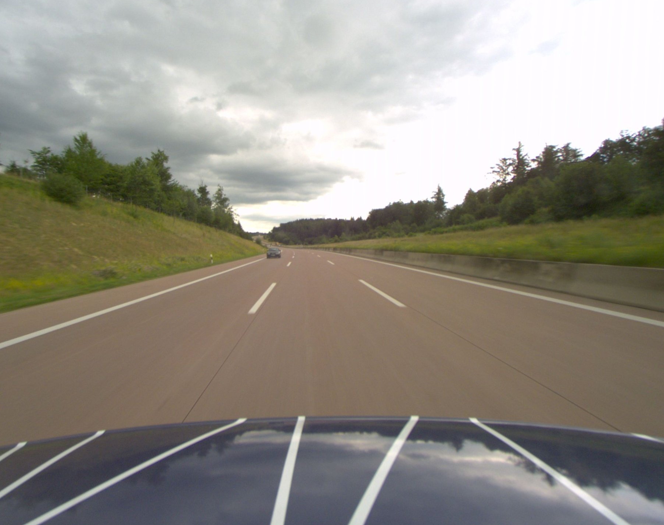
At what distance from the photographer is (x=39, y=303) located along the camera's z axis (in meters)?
9.90

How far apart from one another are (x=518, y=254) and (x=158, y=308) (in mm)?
11879

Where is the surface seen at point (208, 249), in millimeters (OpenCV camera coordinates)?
(-18677, -1967, 48204)

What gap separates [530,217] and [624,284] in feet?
247

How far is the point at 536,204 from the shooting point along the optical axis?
75.0 metres

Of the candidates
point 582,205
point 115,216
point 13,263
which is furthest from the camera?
point 582,205

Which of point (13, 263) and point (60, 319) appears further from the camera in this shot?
point (13, 263)

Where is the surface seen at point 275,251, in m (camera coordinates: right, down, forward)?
(-7.55, -1.51, 42.66)

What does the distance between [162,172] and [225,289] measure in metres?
72.4

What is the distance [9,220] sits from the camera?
18669mm

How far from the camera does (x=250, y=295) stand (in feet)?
36.5

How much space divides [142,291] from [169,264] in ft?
46.2

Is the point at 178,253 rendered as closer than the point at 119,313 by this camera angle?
No

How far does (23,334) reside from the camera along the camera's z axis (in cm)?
648

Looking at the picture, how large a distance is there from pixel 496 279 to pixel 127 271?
64.2ft

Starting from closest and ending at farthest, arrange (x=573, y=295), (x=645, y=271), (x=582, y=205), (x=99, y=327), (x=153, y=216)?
1. (x=99, y=327)
2. (x=645, y=271)
3. (x=573, y=295)
4. (x=153, y=216)
5. (x=582, y=205)

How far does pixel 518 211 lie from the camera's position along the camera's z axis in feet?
248

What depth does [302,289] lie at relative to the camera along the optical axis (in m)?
12.3

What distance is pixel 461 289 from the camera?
11.5 m

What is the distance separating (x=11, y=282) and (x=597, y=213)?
7055cm

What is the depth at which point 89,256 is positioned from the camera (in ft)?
66.3

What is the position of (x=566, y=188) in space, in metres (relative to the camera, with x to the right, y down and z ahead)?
(37.73, -12.19, 58.17)
